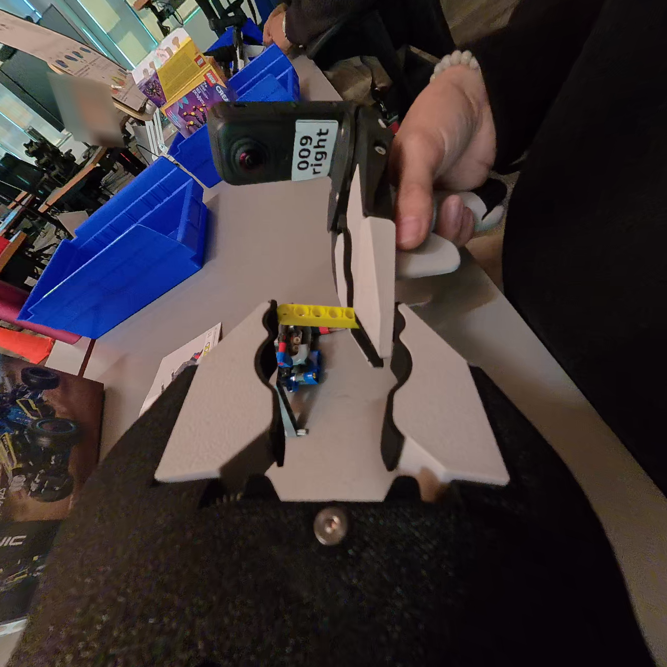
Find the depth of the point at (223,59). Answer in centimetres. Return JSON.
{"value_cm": 97.4}

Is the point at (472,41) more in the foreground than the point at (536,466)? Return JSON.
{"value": false}

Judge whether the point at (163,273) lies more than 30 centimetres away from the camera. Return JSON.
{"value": true}

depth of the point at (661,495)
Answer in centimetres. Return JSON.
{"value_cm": 12.7}

